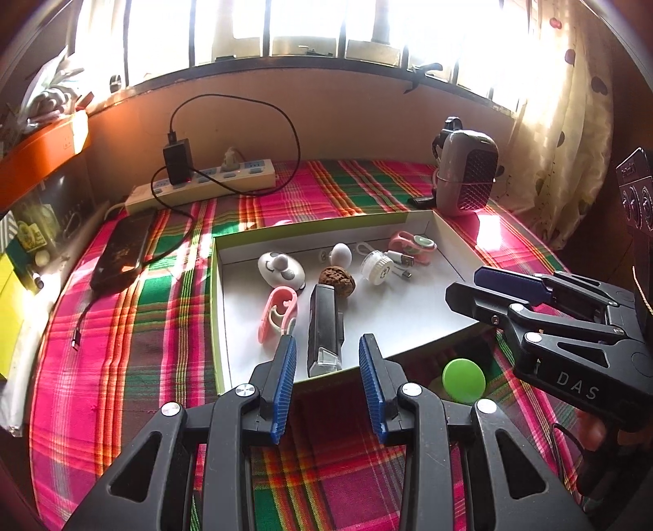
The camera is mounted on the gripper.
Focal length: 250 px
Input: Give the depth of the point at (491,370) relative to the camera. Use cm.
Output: 16.8
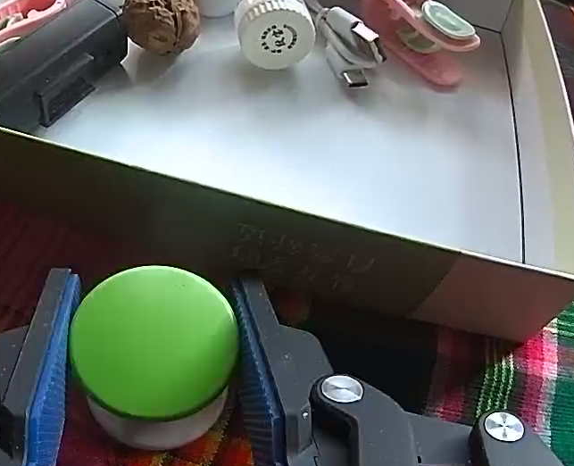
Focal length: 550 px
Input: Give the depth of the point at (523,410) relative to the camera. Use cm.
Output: 13.7
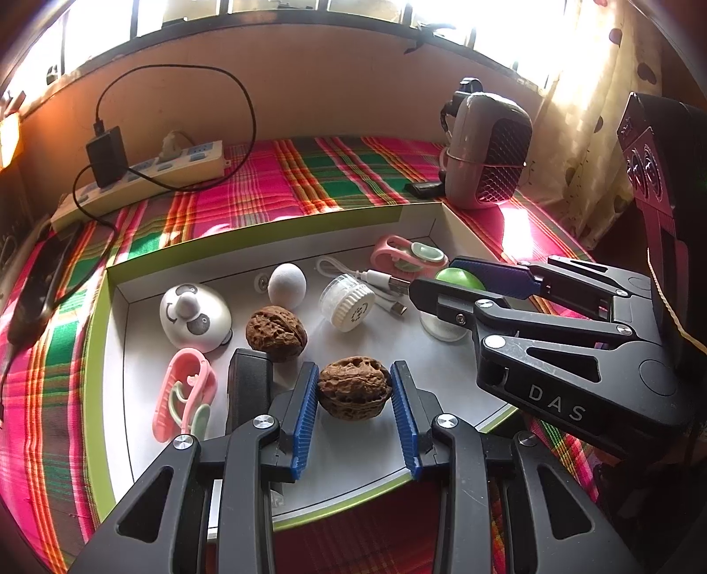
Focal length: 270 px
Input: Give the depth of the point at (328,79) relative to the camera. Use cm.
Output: 30.8
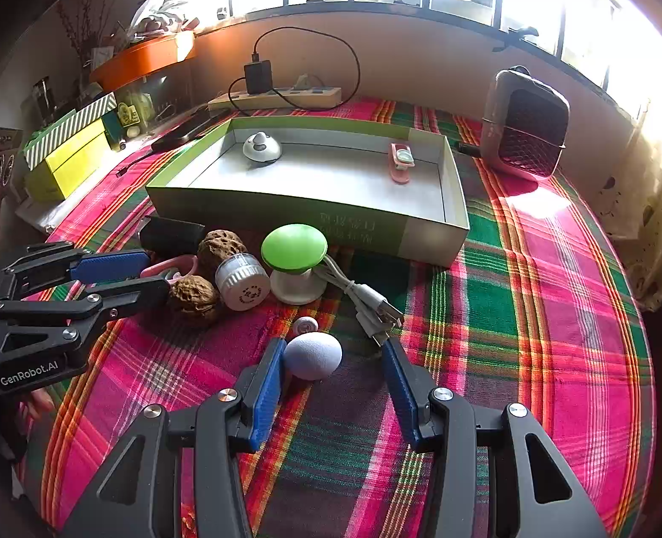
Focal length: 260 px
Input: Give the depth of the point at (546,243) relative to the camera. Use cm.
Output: 18.0
